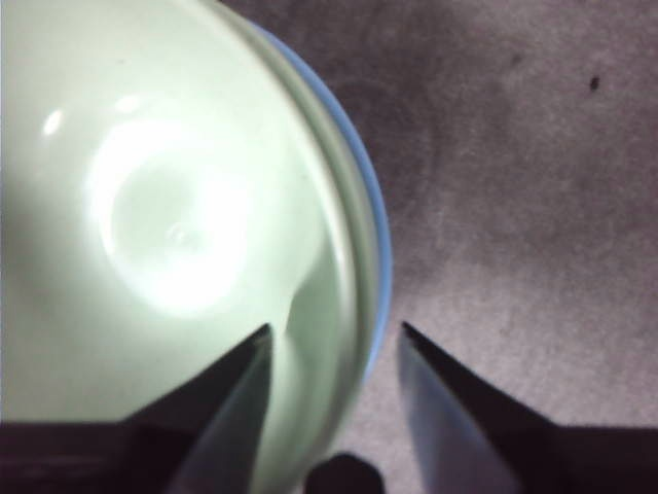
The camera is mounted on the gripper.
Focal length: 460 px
Operator: If I drew a straight line from the green bowl seen at (155, 226) to the spot at (440, 164), how long would it be, in cm? Tell me briefly. If something is missing from the image, reply "none".
Robot: About 10.5 cm apart.
